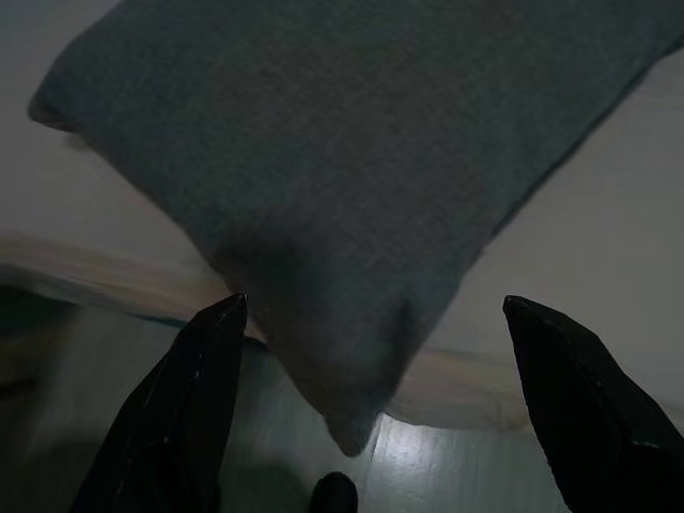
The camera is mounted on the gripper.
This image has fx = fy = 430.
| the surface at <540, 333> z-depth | 9.3 centimeters. |
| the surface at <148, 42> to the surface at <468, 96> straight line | 14.7 centimeters. |
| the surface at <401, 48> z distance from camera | 18.7 centimeters. |
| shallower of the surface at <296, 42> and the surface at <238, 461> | The surface at <296, 42>. |
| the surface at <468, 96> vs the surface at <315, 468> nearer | The surface at <468, 96>. |
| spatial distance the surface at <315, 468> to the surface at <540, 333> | 63.1 centimeters. |
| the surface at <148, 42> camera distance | 19.6 centimeters. |
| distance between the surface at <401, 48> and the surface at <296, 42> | 4.6 centimeters. |
